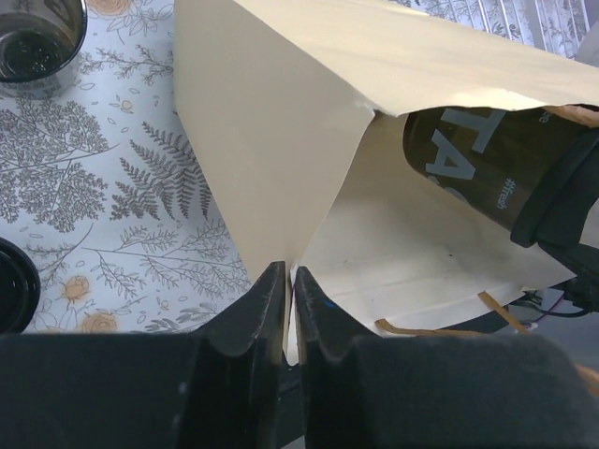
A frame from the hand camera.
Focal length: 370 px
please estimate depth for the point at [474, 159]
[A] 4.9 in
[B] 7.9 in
B
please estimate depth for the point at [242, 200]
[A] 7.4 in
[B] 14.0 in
A
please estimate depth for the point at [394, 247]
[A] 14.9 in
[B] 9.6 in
B
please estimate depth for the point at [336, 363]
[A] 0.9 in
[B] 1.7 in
B
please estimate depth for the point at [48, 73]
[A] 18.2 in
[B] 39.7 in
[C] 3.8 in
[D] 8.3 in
D
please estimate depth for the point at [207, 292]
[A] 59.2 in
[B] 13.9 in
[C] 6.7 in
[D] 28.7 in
B
